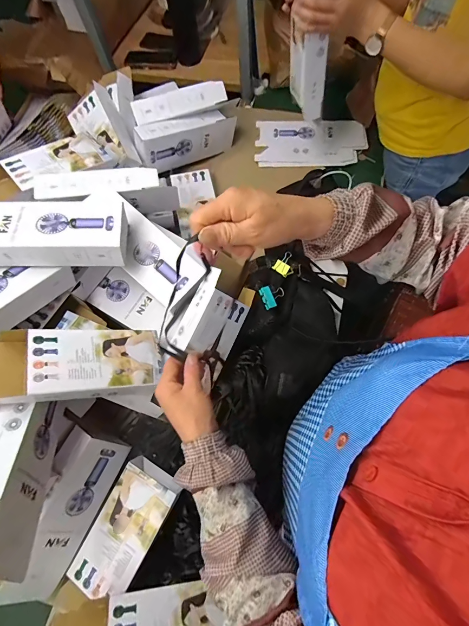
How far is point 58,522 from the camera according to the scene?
1.670 ft

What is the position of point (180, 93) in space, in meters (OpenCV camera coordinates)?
(-0.125, -0.503, 0.720)

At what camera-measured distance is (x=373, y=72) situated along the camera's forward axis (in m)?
0.805

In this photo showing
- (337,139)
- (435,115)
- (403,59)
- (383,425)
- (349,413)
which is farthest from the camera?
(337,139)

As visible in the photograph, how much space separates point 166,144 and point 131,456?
0.678 m

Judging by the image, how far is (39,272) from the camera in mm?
500

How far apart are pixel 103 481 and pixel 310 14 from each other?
2.948 ft

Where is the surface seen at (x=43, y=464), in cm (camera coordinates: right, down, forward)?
(-27.1, 21.4, 44.6)

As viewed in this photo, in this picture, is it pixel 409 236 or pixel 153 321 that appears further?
pixel 153 321

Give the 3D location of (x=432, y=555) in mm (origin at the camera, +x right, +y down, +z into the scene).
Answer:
(112, 137, 178)

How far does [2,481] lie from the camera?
14.64 inches

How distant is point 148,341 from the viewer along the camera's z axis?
530 mm

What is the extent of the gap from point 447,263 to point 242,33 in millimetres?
838

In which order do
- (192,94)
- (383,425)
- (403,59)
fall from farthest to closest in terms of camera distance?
1. (192,94)
2. (403,59)
3. (383,425)

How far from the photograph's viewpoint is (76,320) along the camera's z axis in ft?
1.770

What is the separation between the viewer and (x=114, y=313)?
604 millimetres

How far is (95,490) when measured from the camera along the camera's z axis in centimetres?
54.0

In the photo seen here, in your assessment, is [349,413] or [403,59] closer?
[349,413]

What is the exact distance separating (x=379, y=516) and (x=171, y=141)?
2.604ft

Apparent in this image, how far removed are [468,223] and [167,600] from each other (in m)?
0.604

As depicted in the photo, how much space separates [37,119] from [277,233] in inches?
30.11

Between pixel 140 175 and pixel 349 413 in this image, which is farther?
pixel 140 175

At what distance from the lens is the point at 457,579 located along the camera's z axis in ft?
0.539
